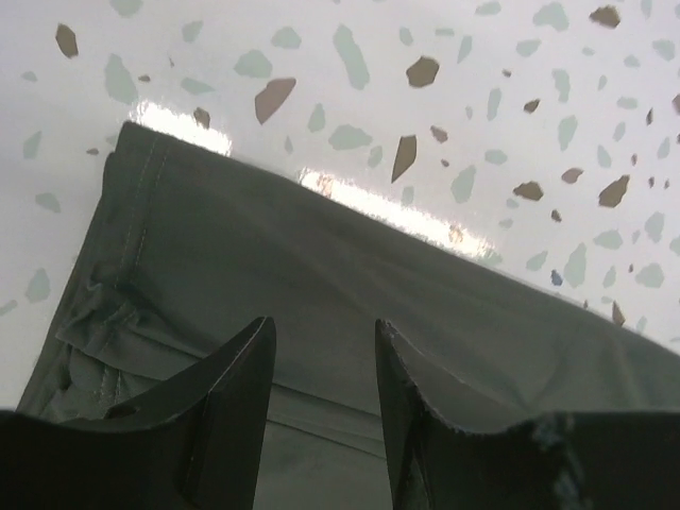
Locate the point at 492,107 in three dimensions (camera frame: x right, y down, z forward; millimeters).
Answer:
(80, -83, 228)

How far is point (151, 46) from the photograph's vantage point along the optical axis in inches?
7.52

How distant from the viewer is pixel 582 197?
0.25 m

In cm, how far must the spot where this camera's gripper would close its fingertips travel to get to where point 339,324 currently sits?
8.1

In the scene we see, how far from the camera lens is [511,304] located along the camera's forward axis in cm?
24.7

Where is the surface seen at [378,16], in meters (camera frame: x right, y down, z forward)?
(0.016, -0.123, 0.209)

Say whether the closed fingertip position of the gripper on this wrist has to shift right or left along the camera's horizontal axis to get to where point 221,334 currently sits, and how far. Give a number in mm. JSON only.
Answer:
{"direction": "left", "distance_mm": 57}

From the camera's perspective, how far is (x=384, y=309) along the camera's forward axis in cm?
23.1

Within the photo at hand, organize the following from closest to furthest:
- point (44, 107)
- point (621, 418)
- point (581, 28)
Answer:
point (621, 418), point (44, 107), point (581, 28)

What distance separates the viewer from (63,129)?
7.42 inches

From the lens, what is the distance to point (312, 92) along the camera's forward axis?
0.21m

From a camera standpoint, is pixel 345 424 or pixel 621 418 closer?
pixel 621 418

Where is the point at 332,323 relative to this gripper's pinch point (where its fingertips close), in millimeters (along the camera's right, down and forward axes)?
(0, 11, 79)

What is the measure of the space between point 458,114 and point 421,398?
0.610 ft

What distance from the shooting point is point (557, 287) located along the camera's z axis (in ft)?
0.83

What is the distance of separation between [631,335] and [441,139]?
181 mm

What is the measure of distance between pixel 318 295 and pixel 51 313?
13.0 centimetres

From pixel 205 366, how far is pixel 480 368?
7.63 inches

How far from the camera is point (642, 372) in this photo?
26.6 centimetres

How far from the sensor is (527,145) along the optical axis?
0.771 feet

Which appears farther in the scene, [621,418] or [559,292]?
[559,292]

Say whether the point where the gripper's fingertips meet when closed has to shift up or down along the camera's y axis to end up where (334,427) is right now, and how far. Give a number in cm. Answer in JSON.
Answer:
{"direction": "down", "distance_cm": 7.2}

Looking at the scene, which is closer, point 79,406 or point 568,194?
point 79,406

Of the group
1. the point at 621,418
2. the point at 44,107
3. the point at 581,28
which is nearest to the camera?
the point at 621,418

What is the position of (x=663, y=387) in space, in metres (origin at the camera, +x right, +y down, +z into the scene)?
(0.210, 0.085, 0.271)

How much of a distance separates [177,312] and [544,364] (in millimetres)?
219

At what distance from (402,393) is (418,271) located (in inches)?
6.05
